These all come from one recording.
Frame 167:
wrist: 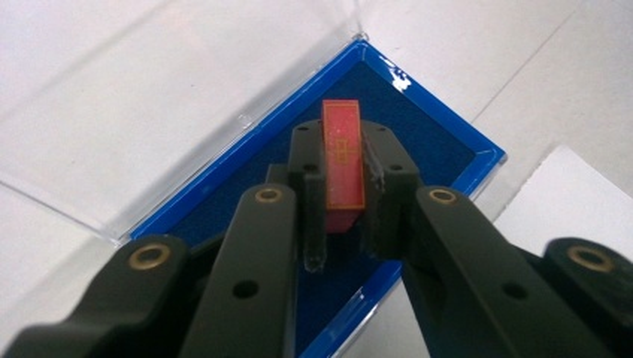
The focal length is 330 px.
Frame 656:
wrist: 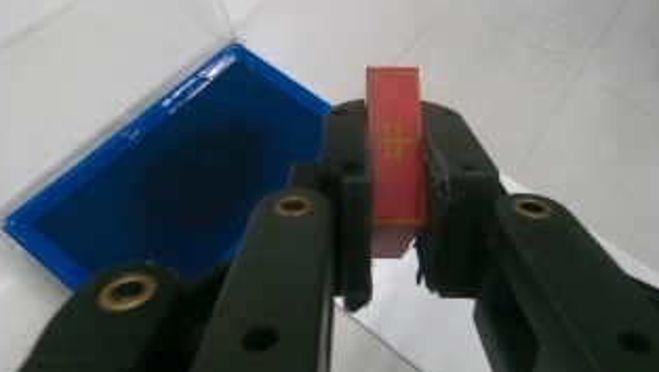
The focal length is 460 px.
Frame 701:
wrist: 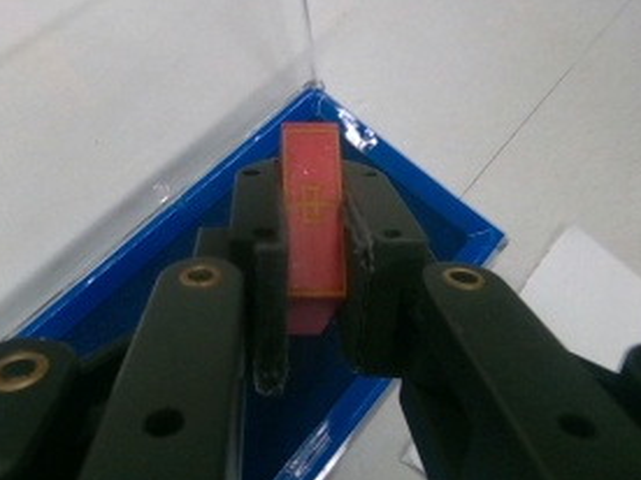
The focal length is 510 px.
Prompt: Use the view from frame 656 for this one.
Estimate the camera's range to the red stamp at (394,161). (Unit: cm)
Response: 10.2 cm

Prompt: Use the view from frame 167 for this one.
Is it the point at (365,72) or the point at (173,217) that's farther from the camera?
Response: the point at (365,72)

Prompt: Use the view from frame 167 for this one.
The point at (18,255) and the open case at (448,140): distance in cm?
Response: 18.5 cm

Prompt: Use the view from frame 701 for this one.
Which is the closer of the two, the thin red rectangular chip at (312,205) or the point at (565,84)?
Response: the thin red rectangular chip at (312,205)

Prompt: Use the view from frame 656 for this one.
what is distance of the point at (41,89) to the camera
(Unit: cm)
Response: 23.4 cm

